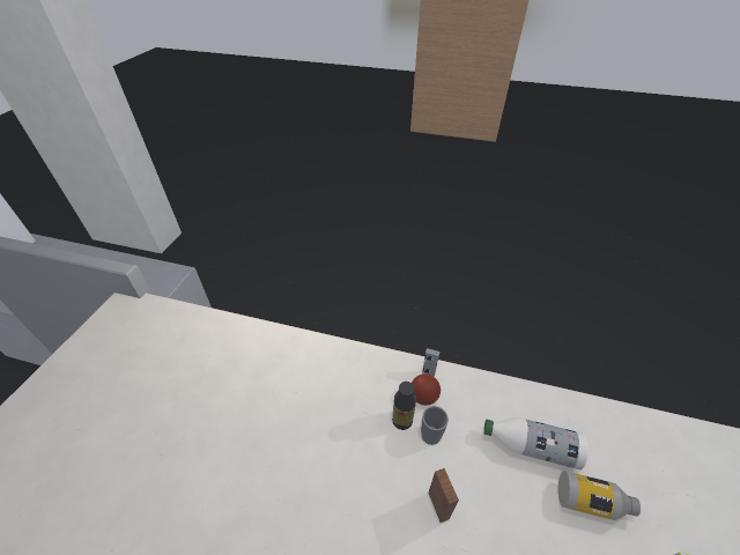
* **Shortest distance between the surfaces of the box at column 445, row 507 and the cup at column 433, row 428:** 81 mm
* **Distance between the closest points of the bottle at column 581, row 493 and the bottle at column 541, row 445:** 14 mm
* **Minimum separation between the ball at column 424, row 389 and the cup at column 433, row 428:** 29 mm
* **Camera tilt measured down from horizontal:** 44 degrees
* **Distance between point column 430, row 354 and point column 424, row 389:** 76 mm
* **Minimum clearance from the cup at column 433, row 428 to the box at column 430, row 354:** 111 mm
